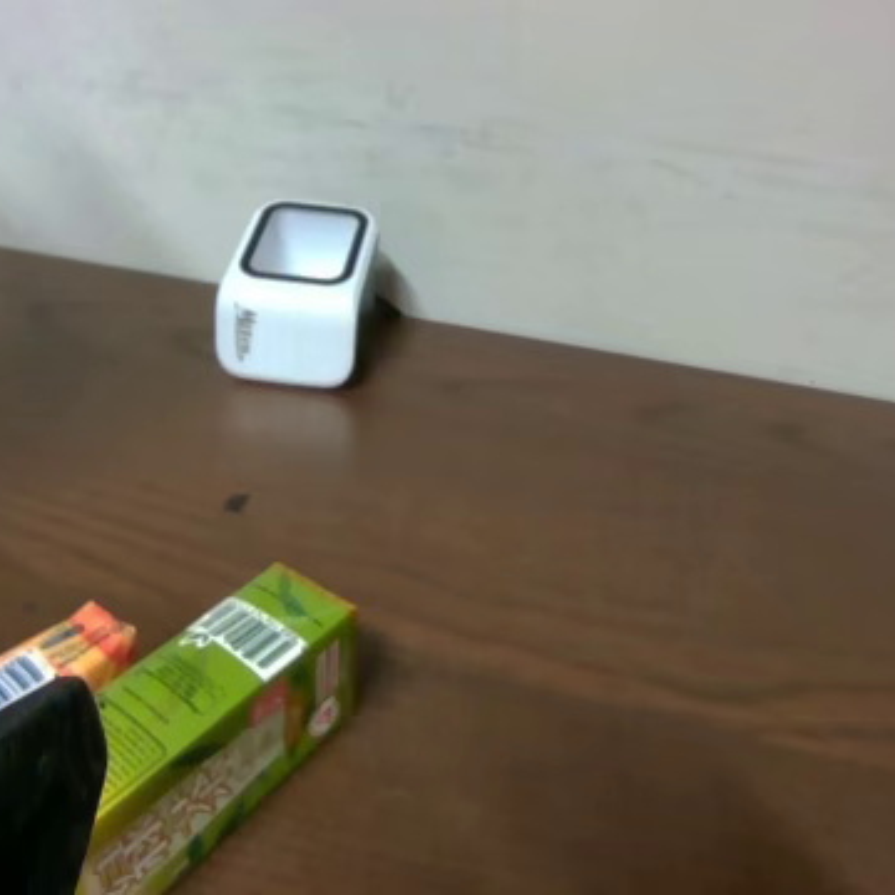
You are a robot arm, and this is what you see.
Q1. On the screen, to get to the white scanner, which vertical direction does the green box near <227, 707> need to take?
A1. Up

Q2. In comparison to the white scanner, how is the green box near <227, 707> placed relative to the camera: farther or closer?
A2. Closer

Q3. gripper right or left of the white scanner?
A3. Right

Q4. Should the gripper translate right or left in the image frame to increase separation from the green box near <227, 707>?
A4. Right

